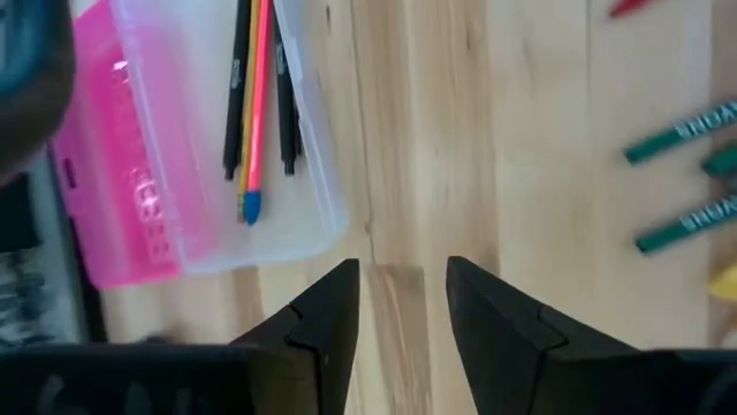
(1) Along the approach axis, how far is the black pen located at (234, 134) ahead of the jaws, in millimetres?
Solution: approximately 164 mm
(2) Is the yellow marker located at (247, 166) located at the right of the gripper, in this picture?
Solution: no
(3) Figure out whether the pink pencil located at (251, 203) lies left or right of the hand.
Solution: left
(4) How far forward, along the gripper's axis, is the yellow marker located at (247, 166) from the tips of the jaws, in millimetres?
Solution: approximately 155 mm
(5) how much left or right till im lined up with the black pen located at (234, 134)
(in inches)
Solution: 4.1 in left
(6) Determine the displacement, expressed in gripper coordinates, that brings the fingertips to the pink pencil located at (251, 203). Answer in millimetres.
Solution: 93 mm left, then 27 mm down, then 147 mm forward
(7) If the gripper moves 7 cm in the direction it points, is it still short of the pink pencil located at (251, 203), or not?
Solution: yes
